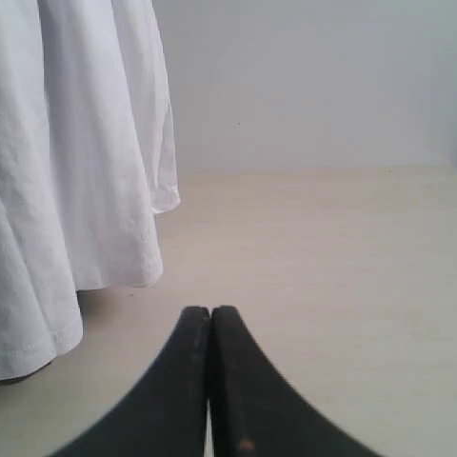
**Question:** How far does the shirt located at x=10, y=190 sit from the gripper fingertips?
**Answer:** 17.3 centimetres

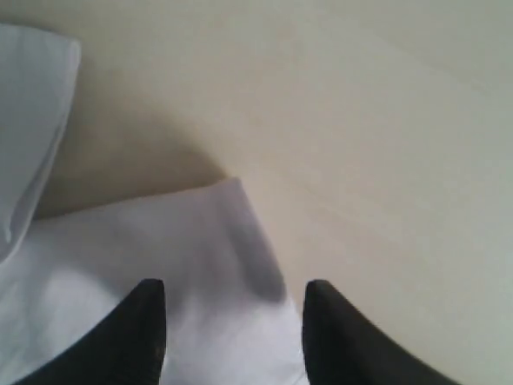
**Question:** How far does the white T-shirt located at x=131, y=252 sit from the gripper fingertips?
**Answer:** 4.3 centimetres

